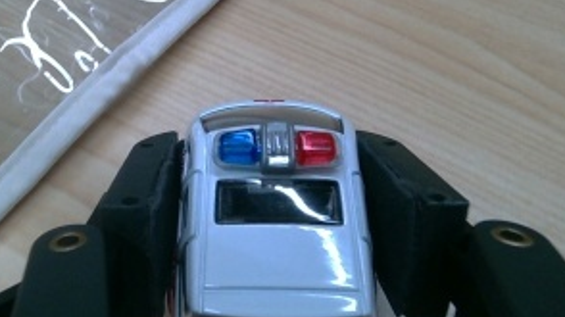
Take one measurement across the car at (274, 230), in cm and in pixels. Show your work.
Real size: about 3.3 cm
Opposite edges: (180, 232), (368, 230)
Size in the image = sqrt((368 - 180)^2 + (232 - 230)^2) = 188 px
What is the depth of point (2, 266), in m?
0.109
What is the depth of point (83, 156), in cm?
12.5
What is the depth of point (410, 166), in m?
0.078
